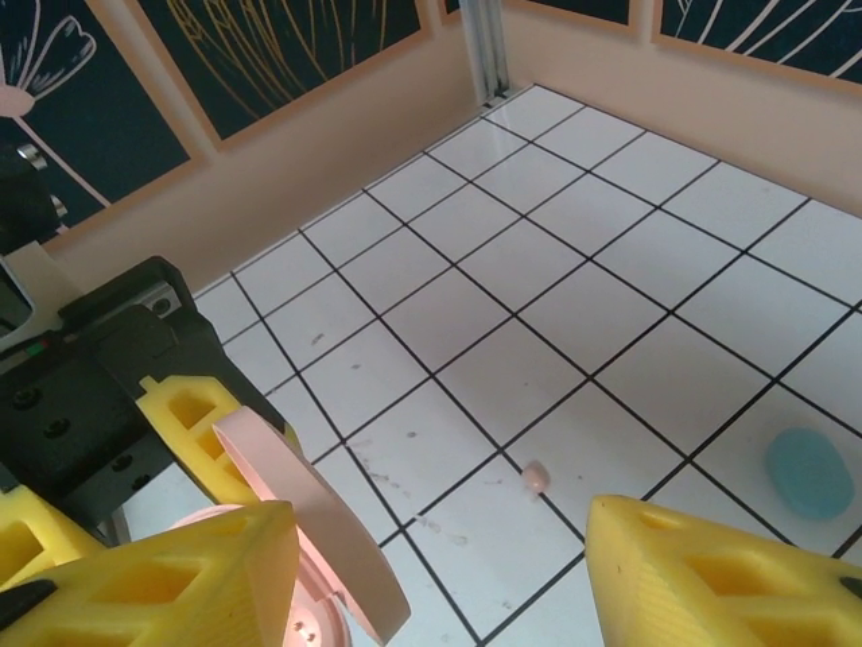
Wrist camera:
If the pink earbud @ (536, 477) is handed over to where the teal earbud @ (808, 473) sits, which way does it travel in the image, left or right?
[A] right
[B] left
[A]
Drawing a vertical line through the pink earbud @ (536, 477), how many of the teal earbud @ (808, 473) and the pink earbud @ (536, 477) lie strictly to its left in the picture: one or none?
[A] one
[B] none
[B]
